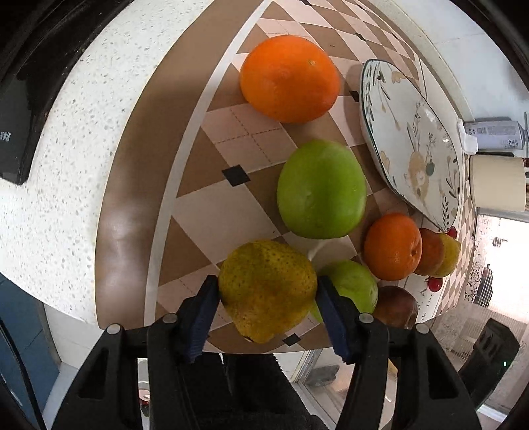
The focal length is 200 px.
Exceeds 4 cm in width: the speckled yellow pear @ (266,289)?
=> yes
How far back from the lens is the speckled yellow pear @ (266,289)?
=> The depth is 8.9 cm.
